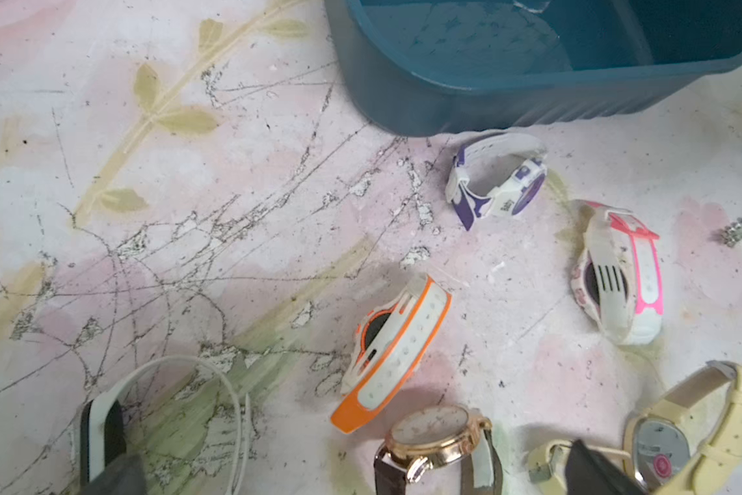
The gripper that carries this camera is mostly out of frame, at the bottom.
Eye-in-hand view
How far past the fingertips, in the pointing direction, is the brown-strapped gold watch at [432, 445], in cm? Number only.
5.5
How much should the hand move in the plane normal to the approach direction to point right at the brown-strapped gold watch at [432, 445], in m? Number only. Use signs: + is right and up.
[0.029, -0.059]
